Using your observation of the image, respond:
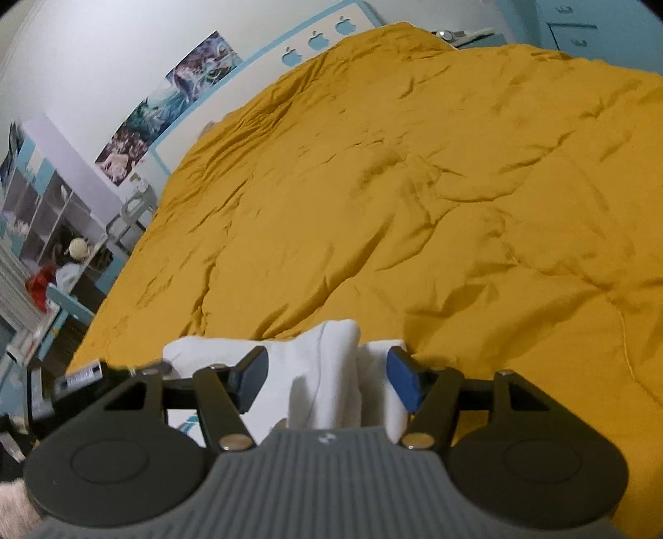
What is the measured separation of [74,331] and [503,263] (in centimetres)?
333.8

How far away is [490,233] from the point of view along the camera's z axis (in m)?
0.183

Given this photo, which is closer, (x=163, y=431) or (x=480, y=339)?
(x=163, y=431)

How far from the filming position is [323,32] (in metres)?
1.283

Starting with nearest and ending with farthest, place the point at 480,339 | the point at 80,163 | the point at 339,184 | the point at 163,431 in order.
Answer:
the point at 163,431, the point at 480,339, the point at 339,184, the point at 80,163

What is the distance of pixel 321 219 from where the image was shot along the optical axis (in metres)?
0.353

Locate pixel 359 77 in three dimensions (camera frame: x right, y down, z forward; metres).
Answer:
(0.112, -0.778, 1.014)

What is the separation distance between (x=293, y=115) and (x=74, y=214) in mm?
2024

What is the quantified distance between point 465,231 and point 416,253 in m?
0.041

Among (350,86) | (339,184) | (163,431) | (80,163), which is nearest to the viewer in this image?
(163,431)

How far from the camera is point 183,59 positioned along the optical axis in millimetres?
1372

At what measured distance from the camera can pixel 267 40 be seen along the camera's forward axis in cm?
134.2

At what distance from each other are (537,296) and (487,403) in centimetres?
8.6

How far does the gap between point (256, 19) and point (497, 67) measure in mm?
1569

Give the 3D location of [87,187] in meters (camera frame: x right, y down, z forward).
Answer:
(-1.768, -0.667, 1.666)

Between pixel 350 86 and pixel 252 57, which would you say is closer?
pixel 350 86

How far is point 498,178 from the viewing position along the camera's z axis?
0.212m

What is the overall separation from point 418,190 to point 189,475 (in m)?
0.276

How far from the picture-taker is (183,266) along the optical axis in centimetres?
63.0

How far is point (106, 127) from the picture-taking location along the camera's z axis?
156.7 centimetres

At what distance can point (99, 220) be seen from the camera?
1748 mm

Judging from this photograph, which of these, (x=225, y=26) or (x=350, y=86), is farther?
(x=225, y=26)

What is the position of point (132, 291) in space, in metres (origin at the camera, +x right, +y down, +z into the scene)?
(-0.630, 0.038, 0.843)
